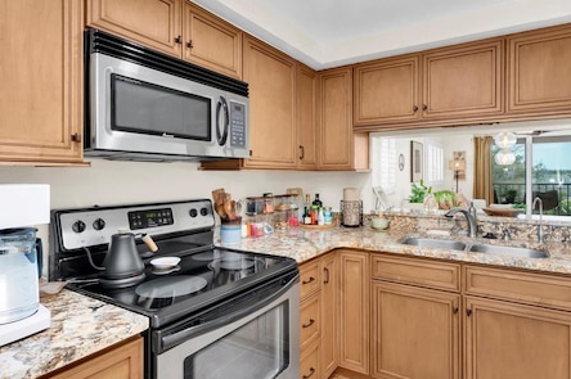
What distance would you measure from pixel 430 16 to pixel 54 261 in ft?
7.91

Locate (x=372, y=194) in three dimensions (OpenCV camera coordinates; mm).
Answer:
(748, 42, 2915)

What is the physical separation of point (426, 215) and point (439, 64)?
1095mm

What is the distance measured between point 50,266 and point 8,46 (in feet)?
2.82

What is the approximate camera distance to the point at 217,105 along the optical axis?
73.7 inches

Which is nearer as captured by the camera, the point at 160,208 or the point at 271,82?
the point at 160,208

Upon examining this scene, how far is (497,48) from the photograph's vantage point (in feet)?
6.73

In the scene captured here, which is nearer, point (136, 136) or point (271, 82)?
point (136, 136)

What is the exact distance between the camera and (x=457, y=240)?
2291 mm

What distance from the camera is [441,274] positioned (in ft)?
6.31

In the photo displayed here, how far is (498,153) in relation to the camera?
10.8 ft

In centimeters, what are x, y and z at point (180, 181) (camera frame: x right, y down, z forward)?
(-61, -5, 216)

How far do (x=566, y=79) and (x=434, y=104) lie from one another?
29.4 inches

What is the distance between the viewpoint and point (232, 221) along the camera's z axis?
7.45 feet

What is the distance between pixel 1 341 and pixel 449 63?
99.5 inches

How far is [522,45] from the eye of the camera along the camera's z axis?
6.47 ft

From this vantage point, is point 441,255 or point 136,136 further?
point 441,255

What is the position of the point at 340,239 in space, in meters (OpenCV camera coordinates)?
(0.38, 0.33, 2.33)

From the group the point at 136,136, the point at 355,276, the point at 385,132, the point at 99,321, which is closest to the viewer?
the point at 99,321

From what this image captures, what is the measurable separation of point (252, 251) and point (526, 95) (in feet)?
6.15

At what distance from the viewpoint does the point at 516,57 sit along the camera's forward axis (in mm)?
1995

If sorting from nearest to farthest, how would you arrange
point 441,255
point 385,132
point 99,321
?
point 99,321, point 441,255, point 385,132

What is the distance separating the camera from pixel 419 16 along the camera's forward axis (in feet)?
7.01
